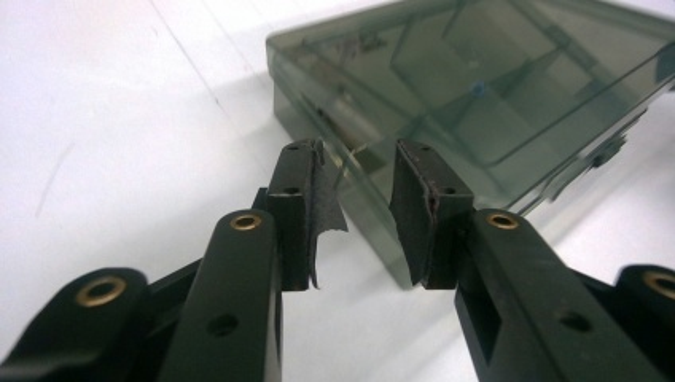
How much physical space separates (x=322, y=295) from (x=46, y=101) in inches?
6.77

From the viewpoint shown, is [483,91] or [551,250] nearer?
[551,250]

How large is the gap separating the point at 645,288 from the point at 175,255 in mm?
160

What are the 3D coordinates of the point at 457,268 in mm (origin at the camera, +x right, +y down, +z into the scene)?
(29, 19, 84)

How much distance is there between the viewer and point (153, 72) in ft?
0.65

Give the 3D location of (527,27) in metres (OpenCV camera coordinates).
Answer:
(0.129, -0.112, 0.234)

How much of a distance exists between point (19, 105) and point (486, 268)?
0.732ft

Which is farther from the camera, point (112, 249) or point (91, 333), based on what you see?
point (112, 249)

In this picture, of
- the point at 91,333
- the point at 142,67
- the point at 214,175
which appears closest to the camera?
the point at 91,333

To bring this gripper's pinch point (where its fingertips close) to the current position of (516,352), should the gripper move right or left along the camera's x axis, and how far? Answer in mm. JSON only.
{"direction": "right", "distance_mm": 24}

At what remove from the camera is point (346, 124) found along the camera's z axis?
0.16 meters

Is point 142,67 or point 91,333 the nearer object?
point 91,333

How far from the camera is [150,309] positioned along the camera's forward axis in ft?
0.20

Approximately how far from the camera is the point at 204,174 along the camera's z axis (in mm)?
177

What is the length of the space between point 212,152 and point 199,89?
0.04 meters

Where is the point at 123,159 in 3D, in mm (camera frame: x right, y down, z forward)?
(-107, -16, 171)

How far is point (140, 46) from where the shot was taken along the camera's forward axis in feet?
0.67

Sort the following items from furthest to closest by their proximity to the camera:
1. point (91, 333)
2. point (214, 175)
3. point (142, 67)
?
point (142, 67), point (214, 175), point (91, 333)

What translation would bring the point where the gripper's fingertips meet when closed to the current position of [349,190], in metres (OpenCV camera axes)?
(0.001, 0.004, 0.057)

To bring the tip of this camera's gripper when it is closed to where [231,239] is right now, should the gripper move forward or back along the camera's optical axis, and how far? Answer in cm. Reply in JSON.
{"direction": "back", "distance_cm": 3.7}

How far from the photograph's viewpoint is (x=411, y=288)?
0.17 metres

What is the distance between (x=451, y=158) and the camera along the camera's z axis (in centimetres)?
16.2

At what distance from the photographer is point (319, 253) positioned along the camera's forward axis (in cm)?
17.1

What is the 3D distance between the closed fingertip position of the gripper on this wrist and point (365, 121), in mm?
58

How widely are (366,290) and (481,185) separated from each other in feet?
0.24

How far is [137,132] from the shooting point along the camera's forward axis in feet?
0.59

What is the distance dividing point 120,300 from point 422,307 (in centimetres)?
14.2
